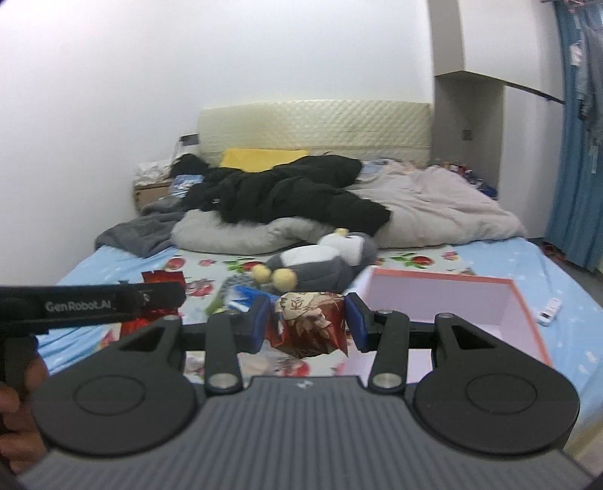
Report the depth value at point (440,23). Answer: about 144cm
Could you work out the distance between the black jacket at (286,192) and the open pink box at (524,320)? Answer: about 75cm
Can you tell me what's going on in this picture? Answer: A black gripper holds a shiny reddish-brown packet in front of a bed with rumpled bedding, dark clothing, a plush toy and an open pink-and-white box.
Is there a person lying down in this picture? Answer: No, nobody is lying down here.
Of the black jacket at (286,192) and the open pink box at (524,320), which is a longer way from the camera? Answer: the black jacket
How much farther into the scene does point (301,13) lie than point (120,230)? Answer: about 72cm
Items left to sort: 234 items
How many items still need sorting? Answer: There are 234 items left to sort.
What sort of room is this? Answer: A bedroom
